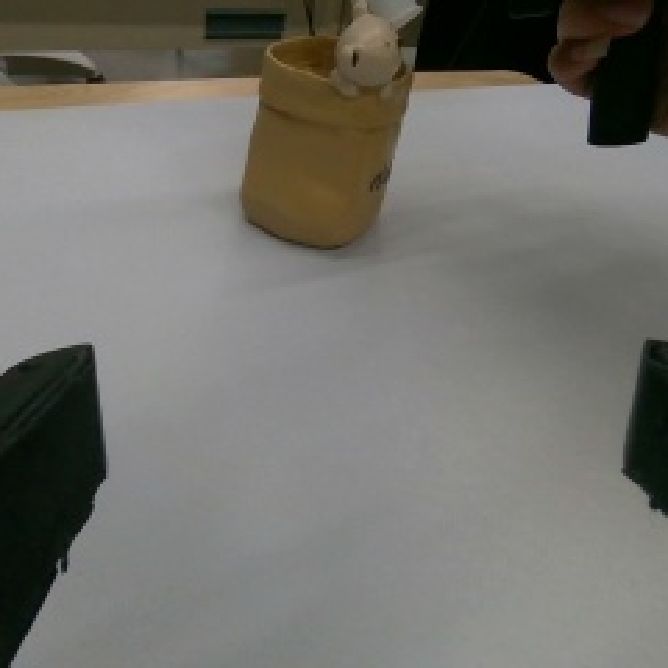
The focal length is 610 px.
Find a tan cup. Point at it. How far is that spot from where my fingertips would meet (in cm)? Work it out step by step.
Where the fingertips would meet: pixel (349, 374), depth ≈ 11.4 cm
Tan cup: pixel (324, 132), depth ≈ 25.9 cm
Forward = object depth − fingertip depth = 25.9 − 11.4 = 14.5 cm
Right of the fingertips ≈ 0.1 cm
Down from the fingertips ≈ -9.4 cm
Straight-line distance = √(forward² + right² + down²) = √(14.5² + 0.1² + (-9.4)²) = 17.3 cm
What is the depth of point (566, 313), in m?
0.28
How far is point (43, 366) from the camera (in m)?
0.09
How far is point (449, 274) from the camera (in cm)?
29.5
